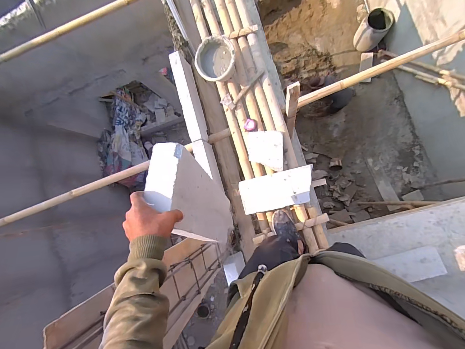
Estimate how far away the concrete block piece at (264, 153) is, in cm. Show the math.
Edge pixels: (275, 130), (275, 171)
Physical size ≈ 24.6 cm
Size in the image = 171 - 130 = 41 px
Focal length ≈ 230 px
Depth = focal length · physical size / size in the image = 230 · 24.6 / 41 = 138.0 cm
